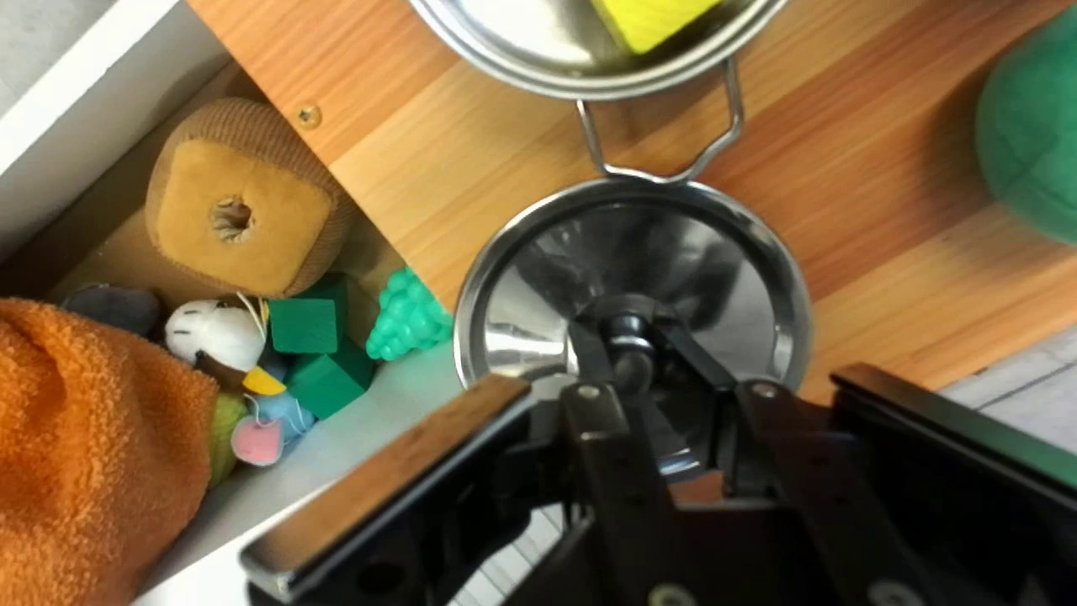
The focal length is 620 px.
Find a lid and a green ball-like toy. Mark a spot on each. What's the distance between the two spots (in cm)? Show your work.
Lid: pixel (637, 232), depth ≈ 17.5 cm
Green ball-like toy: pixel (1026, 114), depth ≈ 13.6 cm
Offset across the image ≈ 8.2 cm
Depth offset = 17.5 − 13.6 = 3.9 cm
Distance = √(offset across the image² + depth offset²) = √(8.2² + 3.9²) = 9.1 cm
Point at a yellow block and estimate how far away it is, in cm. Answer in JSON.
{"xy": [629, 23], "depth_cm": 14.5}
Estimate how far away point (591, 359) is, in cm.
15.1
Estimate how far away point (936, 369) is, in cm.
19.8
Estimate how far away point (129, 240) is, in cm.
29.3
